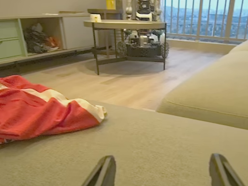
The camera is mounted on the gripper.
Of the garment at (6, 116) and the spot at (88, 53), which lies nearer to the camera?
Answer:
The garment at (6, 116)
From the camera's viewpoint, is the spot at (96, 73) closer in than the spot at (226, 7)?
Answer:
Yes
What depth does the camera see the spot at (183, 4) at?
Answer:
13.8 feet
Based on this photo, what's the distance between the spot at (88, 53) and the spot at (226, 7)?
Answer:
7.4 feet
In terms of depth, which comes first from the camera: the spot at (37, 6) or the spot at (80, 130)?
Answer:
The spot at (80, 130)
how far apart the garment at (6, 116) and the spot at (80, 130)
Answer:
0.4 feet
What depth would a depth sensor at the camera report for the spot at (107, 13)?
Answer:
11.0 feet
